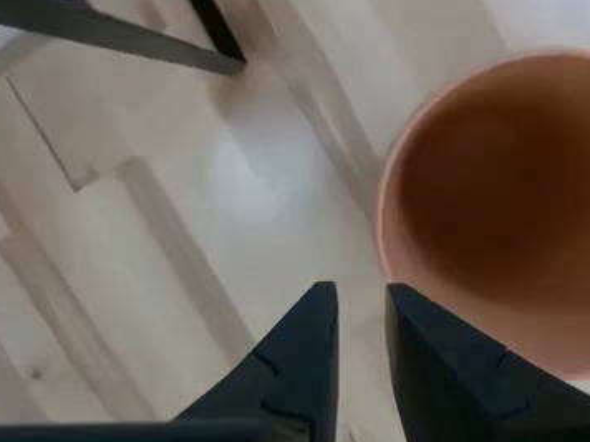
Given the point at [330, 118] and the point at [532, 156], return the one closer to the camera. point at [532, 156]
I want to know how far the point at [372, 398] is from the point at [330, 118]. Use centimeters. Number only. 14.7
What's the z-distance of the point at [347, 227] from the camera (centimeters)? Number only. 26.8
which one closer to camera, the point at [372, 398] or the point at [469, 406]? point at [469, 406]
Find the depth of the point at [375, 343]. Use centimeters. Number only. 27.6
